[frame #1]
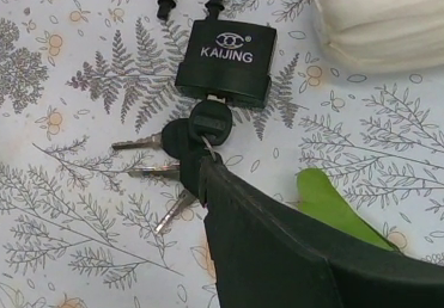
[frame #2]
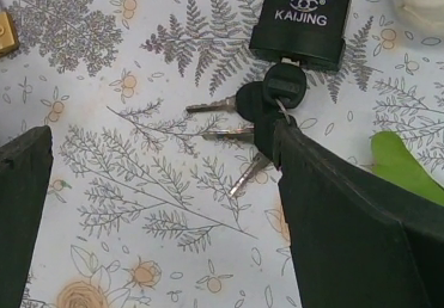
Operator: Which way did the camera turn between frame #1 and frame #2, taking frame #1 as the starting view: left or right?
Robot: left
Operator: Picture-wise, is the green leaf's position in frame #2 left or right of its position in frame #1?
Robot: right
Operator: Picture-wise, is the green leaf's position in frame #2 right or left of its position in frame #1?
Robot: right
